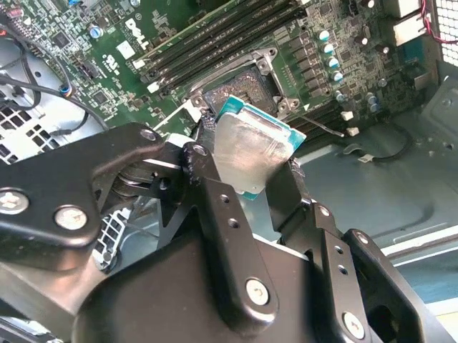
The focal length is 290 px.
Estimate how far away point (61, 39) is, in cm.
25.3
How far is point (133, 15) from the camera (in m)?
0.241
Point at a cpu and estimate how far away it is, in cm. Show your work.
Pixel: (250, 151)
Edge pixels: (215, 131), (279, 167)
Apparent size = sqrt((279 - 215)**2 + (167 - 131)**2) = 73 px
Actual size ~ 4.0 cm
Distance = focal length * actual size / apparent size = 290 * 4.0 / 73 = 15.9 cm
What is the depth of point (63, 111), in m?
0.308
